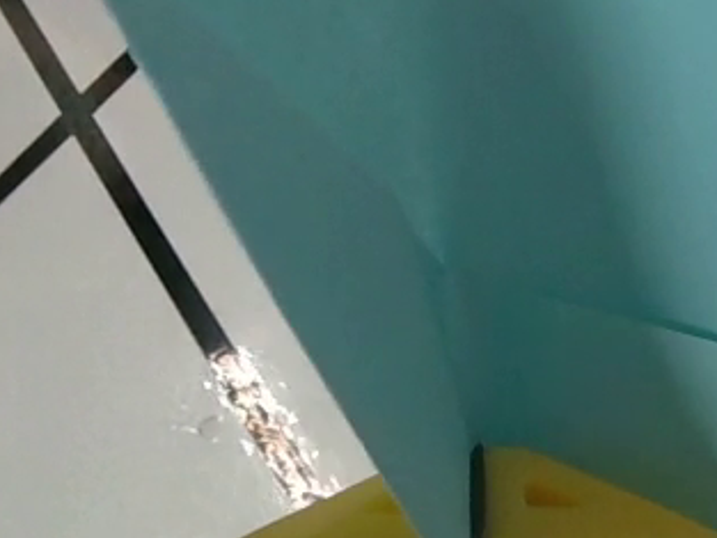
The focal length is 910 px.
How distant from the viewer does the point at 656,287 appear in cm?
9.1

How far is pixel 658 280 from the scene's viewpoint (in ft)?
0.298

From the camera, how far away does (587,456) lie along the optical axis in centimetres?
9.4

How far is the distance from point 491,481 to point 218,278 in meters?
0.048

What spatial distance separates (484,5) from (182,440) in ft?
0.211

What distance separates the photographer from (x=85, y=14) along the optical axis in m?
0.130

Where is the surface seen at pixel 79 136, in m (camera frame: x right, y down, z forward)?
(-0.038, -0.019, 0.129)

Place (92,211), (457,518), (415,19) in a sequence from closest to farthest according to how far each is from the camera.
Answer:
(457,518)
(415,19)
(92,211)

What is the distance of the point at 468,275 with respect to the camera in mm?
100

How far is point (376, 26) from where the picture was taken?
0.107m

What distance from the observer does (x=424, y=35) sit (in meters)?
0.104

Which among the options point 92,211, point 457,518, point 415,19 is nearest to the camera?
point 457,518

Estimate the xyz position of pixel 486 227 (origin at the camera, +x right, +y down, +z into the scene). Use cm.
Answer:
(1.4, -0.5, 10.0)

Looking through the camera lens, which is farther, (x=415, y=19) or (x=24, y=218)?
(x=24, y=218)

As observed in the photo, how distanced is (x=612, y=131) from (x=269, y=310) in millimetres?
47

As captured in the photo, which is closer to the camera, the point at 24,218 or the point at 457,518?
the point at 457,518

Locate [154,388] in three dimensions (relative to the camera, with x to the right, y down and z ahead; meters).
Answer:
(-0.025, 0.015, 0.119)

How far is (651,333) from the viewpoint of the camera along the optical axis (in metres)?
0.090

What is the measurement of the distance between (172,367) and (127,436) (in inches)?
0.42

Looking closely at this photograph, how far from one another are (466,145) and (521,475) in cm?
3.7

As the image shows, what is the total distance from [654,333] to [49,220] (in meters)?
0.083

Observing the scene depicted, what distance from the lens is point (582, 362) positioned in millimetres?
94
